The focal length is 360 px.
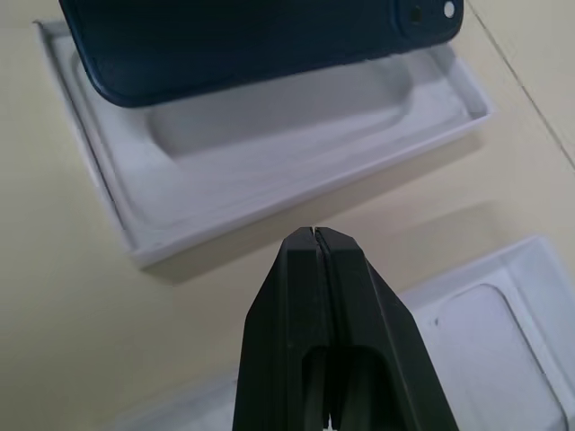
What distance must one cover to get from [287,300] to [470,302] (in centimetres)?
15.0

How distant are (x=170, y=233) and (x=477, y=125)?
0.174 m

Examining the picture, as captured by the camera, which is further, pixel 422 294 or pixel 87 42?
pixel 422 294

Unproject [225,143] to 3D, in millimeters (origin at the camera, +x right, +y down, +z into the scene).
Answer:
(-26, -33, 163)

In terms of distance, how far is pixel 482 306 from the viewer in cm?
17.9

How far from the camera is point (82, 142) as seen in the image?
0.145 m

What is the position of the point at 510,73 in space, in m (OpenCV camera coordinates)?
(0.148, -0.093, 0.228)

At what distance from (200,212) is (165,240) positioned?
0.061 ft

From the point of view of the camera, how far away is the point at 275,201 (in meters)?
0.158

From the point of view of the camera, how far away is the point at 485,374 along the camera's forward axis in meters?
0.169

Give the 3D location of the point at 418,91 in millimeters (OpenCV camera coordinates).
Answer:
(77, -70, 200)

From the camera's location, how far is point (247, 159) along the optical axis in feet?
0.536

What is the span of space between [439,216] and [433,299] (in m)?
0.043

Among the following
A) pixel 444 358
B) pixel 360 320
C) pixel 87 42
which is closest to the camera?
pixel 360 320

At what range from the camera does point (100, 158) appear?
0.485 ft

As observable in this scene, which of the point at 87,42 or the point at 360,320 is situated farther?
the point at 87,42

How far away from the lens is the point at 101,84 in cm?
12.3

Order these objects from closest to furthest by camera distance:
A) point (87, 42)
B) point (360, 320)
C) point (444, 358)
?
point (360, 320), point (87, 42), point (444, 358)

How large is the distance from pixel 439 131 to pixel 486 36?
0.092 meters

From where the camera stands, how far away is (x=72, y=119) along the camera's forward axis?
145 mm

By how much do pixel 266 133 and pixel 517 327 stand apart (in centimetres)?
16.2

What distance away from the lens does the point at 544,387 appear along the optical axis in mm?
175
